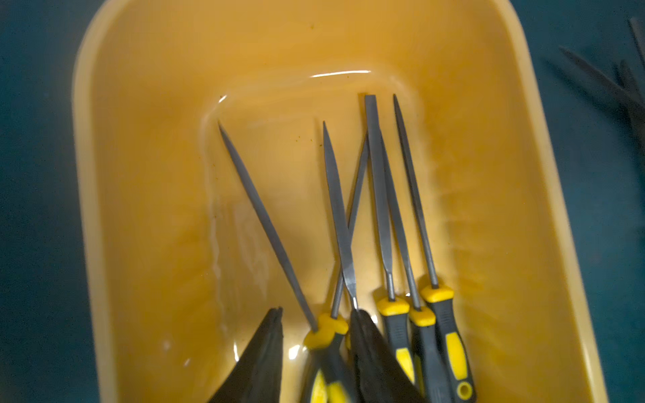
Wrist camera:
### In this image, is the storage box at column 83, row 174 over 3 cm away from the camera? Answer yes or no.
Yes.

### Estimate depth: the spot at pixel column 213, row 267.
13 cm.

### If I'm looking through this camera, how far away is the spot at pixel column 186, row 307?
11 cm.

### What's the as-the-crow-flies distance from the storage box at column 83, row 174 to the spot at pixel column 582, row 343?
18 cm.

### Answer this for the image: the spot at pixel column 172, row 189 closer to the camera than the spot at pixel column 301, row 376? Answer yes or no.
Yes.

